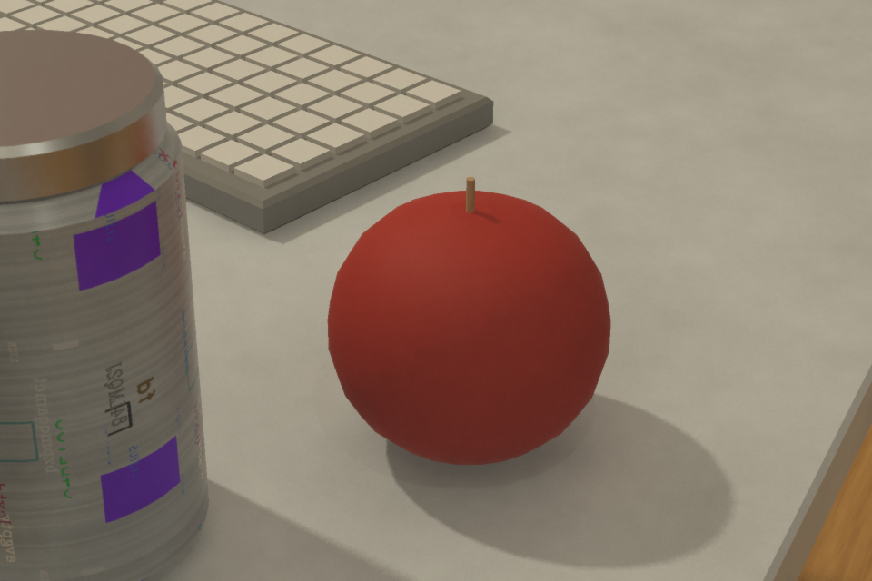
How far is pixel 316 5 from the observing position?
0.866 meters

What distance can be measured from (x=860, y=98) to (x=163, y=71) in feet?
0.976

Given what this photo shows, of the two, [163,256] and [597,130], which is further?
[597,130]

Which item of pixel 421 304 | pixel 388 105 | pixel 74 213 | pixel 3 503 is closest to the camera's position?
pixel 74 213

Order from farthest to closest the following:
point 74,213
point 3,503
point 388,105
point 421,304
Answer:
point 388,105
point 421,304
point 3,503
point 74,213

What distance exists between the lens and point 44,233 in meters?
0.421

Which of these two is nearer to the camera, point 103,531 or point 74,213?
point 74,213

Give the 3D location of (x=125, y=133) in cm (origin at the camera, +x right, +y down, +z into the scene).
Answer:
(-7.4, -3.7, 42.8)

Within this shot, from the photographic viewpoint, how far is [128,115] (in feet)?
1.409

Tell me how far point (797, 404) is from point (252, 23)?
342 mm

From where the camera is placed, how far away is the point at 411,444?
516 millimetres

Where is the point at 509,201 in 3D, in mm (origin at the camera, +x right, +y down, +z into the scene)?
(21, -26, 523)

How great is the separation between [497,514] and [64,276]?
155 mm

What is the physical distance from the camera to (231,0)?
2.862 feet

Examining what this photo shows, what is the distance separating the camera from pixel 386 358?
50.0cm

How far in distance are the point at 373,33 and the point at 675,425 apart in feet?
1.111

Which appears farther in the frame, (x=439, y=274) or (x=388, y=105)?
(x=388, y=105)

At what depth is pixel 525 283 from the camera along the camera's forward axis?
497mm

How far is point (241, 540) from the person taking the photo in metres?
0.507

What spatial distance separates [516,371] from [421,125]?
0.779ft

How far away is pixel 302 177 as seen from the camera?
67.4 cm

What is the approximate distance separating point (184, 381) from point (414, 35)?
391mm

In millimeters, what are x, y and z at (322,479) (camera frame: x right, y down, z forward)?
(-34, 56, 532)
